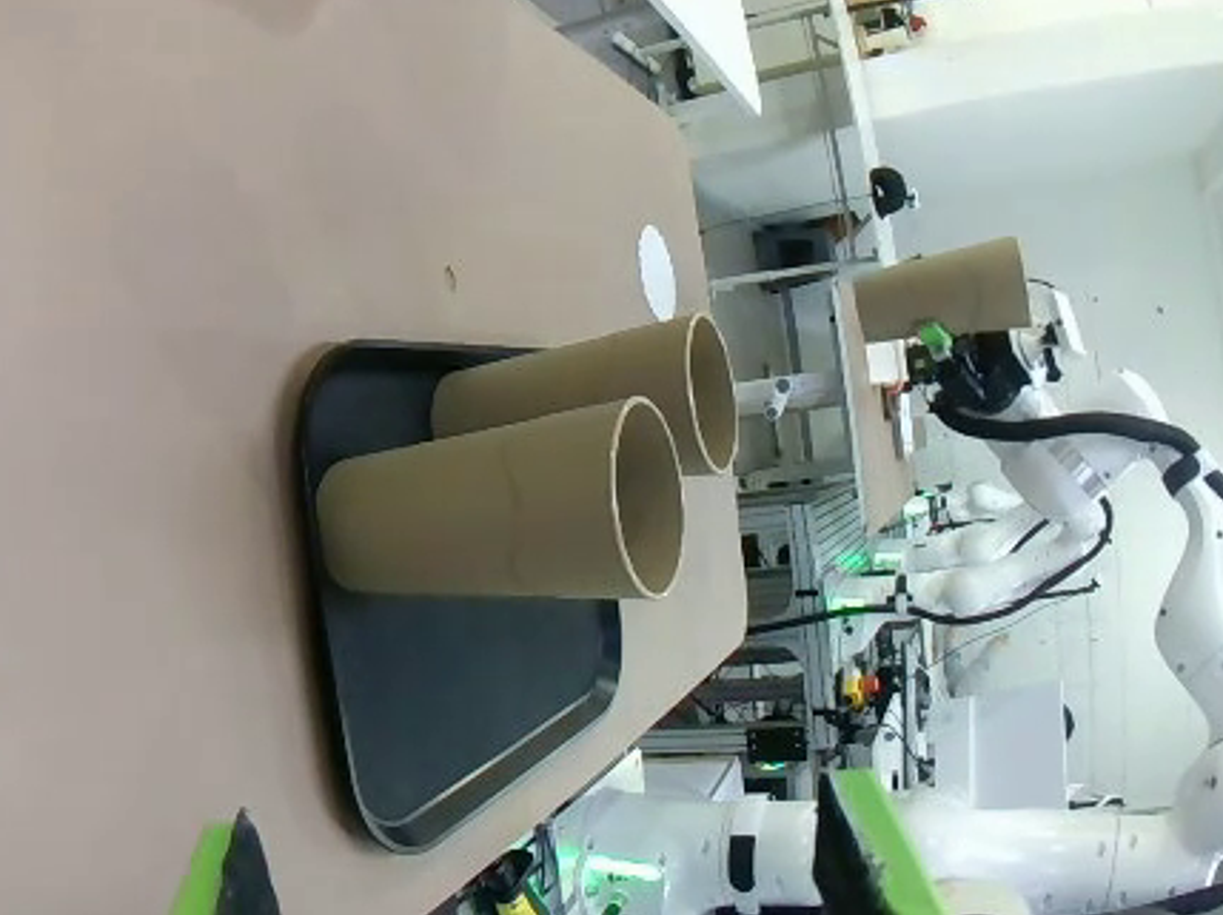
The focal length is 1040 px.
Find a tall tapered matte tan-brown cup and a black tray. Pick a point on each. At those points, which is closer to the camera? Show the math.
Tall tapered matte tan-brown cup: pixel (560, 505), depth ~ 41.0 cm
Black tray: pixel (451, 691), depth ~ 57.0 cm
Compare the depths: 41.0 < 57.0
Answer: tall tapered matte tan-brown cup
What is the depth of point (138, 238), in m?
0.394
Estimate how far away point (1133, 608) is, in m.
4.873
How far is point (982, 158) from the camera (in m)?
4.511
